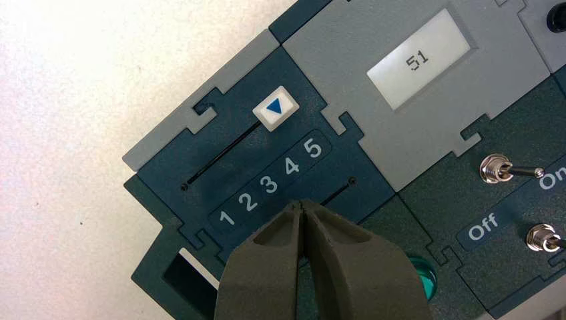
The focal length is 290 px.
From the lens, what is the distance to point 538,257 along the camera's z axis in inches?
6.63

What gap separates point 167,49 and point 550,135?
25.0 cm

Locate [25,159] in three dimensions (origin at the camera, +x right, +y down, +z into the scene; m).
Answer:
(-0.208, -0.001, 0.231)

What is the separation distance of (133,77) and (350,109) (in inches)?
6.72

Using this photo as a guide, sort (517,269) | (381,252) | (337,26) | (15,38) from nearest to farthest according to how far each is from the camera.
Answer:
(381,252) → (337,26) → (517,269) → (15,38)

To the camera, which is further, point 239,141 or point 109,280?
point 109,280

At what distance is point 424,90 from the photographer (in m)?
0.147

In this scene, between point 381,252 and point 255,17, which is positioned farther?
point 255,17

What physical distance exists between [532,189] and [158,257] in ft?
0.695

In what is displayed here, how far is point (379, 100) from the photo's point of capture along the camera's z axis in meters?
0.147

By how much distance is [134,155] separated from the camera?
0.147 metres

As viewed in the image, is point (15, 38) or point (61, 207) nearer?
point (15, 38)

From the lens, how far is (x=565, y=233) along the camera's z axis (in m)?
0.166

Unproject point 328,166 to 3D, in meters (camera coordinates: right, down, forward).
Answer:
(0.024, 0.003, 0.152)

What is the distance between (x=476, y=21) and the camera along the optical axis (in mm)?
141

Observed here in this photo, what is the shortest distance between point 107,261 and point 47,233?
0.054 meters

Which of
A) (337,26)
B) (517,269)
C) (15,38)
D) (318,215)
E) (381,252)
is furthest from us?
(15,38)

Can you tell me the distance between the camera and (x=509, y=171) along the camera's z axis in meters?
0.146

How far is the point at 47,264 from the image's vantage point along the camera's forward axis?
251mm

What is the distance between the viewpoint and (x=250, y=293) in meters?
0.070

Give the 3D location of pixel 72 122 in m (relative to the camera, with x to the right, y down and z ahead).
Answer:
(-0.166, -0.031, 0.226)

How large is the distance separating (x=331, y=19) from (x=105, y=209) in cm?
23.0

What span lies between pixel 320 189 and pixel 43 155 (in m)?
0.227
